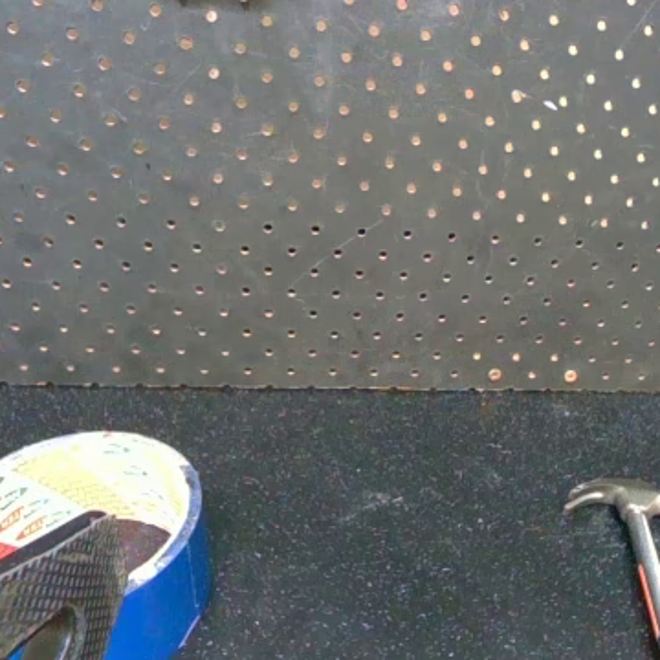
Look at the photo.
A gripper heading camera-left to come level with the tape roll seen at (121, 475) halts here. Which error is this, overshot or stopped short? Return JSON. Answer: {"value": "stopped short"}
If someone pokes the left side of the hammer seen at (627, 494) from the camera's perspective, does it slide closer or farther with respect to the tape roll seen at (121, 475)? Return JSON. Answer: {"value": "farther"}
